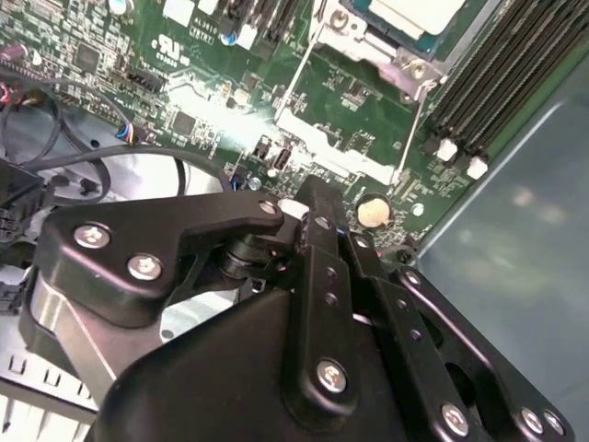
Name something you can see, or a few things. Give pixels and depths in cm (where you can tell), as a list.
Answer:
- thin wire lever [293,78]
- cpu [413,10]
- green motherboard [212,119]: 20.7 cm

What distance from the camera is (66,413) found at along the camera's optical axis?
216mm

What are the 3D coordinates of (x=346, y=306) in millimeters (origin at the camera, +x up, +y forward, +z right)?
(-21, 86, 13)

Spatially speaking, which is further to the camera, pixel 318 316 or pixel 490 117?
pixel 490 117

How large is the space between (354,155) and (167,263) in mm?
157

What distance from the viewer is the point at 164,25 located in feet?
0.605

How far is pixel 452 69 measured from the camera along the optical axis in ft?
0.604

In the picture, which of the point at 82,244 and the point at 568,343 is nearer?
the point at 82,244

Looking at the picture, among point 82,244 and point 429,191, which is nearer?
point 82,244

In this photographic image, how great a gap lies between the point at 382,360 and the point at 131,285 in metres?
0.058

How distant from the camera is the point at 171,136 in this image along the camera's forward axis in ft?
0.702

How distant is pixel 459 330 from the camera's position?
0.106m

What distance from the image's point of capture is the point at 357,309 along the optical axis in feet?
0.351

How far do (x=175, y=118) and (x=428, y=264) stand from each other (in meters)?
0.179

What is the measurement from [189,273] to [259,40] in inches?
4.81

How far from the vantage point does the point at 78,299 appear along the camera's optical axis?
0.227ft

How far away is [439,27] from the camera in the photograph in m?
0.170

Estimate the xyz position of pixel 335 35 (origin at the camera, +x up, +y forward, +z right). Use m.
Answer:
(0.090, 0.179, 0.021)
